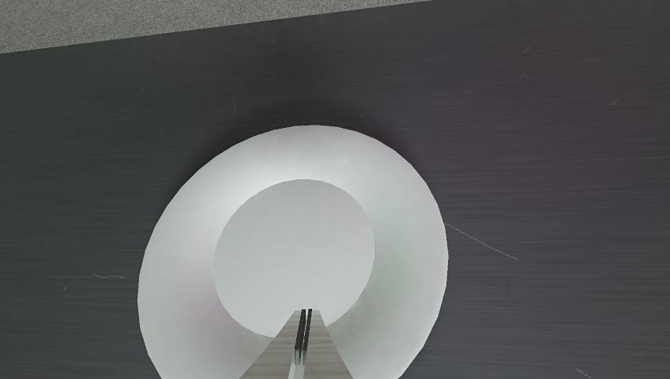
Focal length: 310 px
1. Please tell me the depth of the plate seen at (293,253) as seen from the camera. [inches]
I'd estimate 7.1 inches.
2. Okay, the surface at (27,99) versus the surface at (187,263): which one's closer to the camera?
The nearer one is the surface at (187,263).
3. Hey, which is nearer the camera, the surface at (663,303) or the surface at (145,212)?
Closer: the surface at (663,303)
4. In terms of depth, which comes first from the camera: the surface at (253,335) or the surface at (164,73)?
Pretty sure it's the surface at (253,335).
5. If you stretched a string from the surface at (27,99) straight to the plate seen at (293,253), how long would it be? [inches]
~13.5 inches
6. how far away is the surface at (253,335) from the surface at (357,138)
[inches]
~5.1 inches
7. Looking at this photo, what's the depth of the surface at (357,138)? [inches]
Maybe 8.0 inches.
